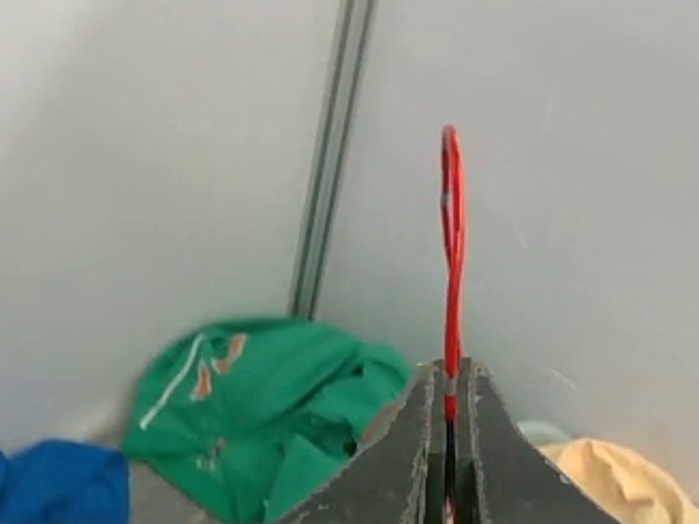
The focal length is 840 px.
<question>What is the distance between the camera and the surface at (381,473)? Tell me briefly.</question>
<answer>Maybe 93 mm.</answer>
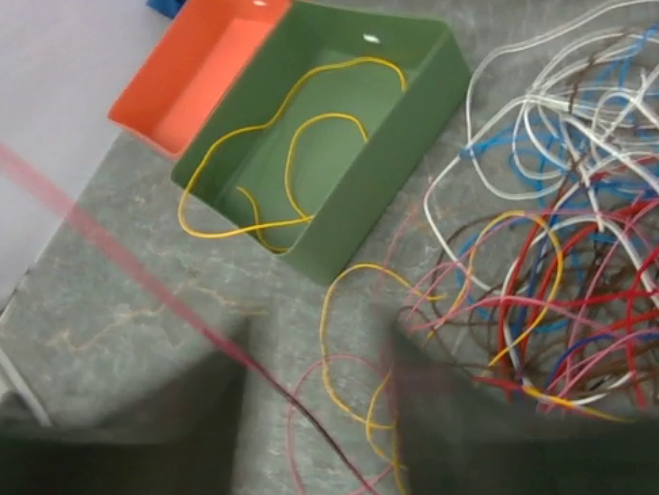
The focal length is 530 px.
<question>What is the distance between the camera and the surface at (479,353)? Tell me briefly.</question>
<answer>Maybe 314 mm.</answer>
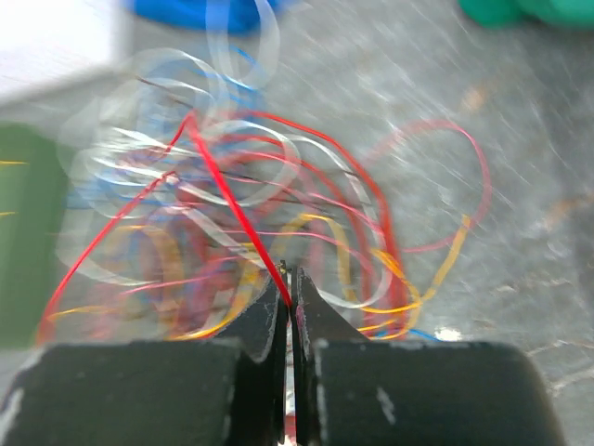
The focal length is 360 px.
<question>What is the distance between the camera and the surface at (226,45)? Tell me briefly.</question>
<answer>Maybe 349 mm.</answer>
